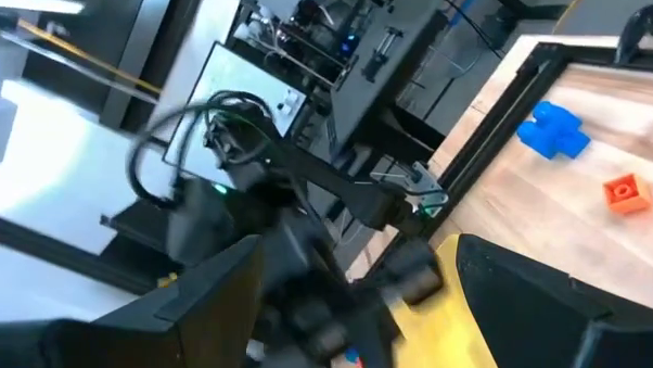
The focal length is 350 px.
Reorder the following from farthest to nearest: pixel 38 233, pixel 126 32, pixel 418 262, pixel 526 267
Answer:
1. pixel 126 32
2. pixel 38 233
3. pixel 418 262
4. pixel 526 267

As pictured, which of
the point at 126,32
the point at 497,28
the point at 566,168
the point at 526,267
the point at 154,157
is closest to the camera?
the point at 526,267

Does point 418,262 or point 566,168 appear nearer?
point 418,262

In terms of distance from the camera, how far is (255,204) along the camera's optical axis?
29.2 centimetres

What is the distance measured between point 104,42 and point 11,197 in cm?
157.1

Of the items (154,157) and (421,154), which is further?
(154,157)

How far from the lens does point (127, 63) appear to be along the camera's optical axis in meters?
3.246

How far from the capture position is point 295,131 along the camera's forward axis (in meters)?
3.250

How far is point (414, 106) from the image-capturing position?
126.78 inches

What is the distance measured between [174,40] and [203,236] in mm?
3549

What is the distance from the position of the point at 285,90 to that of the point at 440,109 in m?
1.339

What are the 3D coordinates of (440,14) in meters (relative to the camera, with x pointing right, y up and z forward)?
(0.276, 0.407, 0.845)

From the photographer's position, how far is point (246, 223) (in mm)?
275

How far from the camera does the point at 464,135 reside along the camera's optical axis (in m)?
0.706

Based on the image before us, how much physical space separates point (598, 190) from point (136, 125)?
12.586ft

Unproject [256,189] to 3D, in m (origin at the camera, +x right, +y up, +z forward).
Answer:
(-0.066, -0.005, 0.334)

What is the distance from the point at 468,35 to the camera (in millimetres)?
2903

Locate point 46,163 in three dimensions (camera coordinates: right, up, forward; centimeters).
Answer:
(-254.7, 18.6, 321.4)

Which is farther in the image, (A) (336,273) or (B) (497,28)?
(B) (497,28)

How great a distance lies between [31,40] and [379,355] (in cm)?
379.4

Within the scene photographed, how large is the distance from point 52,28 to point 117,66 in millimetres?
555

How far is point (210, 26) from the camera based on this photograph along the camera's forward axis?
3248 millimetres

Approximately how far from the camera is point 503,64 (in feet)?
2.311
